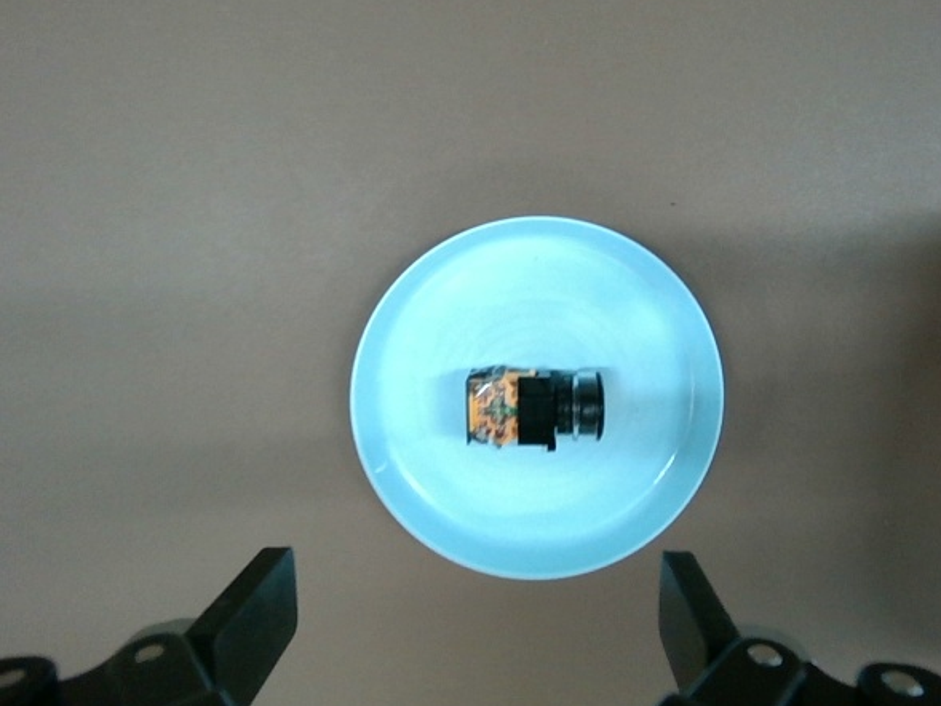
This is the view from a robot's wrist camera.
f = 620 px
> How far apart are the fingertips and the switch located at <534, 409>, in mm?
137 mm
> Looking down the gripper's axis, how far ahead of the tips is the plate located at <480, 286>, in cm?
15.4 cm
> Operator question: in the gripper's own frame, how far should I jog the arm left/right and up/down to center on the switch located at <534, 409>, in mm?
right 19 mm, up 22 mm
